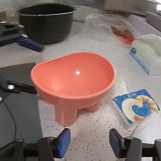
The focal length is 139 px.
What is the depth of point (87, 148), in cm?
21.7
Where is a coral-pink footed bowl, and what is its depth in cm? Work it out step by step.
Pixel: (73, 77)
Edge pixels: (61, 57), (94, 111)
Size in the image = sqrt((94 - 61)^2 + (111 - 57)^2) = 63 px
True size ≈ 12.3 cm
Depth = focal length * true size / size in the image = 139 * 12.3 / 63 = 27.1 cm
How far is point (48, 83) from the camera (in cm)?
23.7
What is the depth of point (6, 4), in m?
0.554
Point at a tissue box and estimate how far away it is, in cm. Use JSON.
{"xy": [148, 57], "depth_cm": 38.2}
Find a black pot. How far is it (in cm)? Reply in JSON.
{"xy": [46, 23], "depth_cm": 34.6}
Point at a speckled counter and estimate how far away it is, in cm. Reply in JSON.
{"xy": [95, 149], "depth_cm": 21.7}
